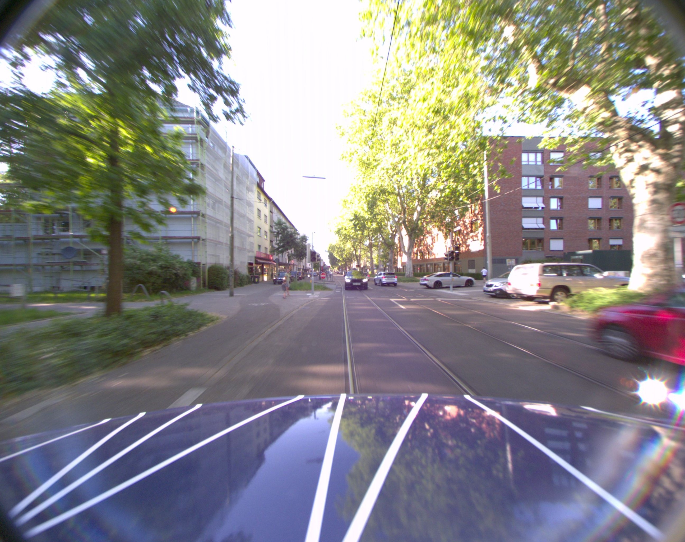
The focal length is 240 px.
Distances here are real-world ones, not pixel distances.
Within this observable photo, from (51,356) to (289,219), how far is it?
195ft

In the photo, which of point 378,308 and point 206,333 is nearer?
point 206,333

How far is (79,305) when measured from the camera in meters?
12.0

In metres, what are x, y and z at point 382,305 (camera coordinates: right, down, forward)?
(1.81, 1.51, 11.32)

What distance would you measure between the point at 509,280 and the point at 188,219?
894 inches

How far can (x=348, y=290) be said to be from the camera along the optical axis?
66.4 feet

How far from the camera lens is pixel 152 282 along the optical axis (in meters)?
14.0

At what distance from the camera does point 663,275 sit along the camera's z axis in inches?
294

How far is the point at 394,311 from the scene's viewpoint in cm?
970

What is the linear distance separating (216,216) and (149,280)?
11209 mm

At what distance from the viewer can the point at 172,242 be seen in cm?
1952

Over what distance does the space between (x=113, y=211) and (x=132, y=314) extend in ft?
9.49

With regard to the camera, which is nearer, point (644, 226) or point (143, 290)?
point (644, 226)

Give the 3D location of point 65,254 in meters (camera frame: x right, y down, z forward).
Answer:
(-19.52, -1.35, 16.88)

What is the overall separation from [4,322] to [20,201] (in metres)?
5.76

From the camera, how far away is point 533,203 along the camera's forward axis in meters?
34.5

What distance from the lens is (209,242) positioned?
20.0 m

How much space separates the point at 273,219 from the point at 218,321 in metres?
40.8

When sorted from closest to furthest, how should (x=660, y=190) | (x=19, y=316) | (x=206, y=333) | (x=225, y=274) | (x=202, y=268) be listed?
(x=206, y=333)
(x=660, y=190)
(x=19, y=316)
(x=202, y=268)
(x=225, y=274)

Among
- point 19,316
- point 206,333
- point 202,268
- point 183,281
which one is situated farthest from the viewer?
point 202,268

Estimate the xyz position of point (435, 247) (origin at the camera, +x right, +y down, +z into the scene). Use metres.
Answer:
(19.08, -5.44, 50.03)

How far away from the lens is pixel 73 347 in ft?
15.1

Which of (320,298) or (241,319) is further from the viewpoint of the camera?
(320,298)
